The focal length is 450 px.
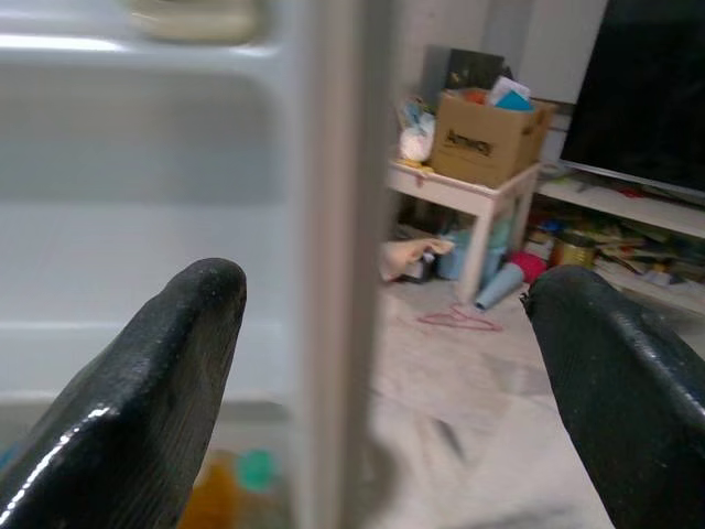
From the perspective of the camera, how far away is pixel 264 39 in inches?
7.63

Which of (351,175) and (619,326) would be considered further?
(351,175)

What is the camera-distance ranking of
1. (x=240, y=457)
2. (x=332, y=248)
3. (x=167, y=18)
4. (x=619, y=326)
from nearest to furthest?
(x=619, y=326), (x=167, y=18), (x=332, y=248), (x=240, y=457)

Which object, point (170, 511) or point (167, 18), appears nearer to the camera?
point (170, 511)

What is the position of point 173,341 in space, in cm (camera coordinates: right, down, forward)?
(-2.6, 1.2, 6.5)

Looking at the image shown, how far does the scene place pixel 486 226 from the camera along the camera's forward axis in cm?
132.8

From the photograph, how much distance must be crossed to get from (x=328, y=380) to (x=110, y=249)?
168 mm

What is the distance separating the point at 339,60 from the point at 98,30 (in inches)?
3.99

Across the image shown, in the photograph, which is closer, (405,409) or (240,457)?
(240,457)

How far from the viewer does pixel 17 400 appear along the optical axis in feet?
0.91

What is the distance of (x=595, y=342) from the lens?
0.08 meters

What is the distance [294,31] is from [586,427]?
6.68 inches

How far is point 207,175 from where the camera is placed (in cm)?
27.2

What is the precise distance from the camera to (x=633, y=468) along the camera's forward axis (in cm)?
6.8

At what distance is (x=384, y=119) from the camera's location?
216 millimetres

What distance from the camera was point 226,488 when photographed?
0.38 metres

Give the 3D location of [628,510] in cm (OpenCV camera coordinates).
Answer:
(4.3, 3.9, 7.0)

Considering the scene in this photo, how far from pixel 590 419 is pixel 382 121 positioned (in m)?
0.17

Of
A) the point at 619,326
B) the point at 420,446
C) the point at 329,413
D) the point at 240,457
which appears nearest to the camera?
the point at 619,326

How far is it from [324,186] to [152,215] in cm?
13.5

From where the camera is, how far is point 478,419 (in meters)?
1.04

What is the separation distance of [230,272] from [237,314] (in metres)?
0.01

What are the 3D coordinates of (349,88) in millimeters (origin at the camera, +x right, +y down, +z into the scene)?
(-2, -72, 190)
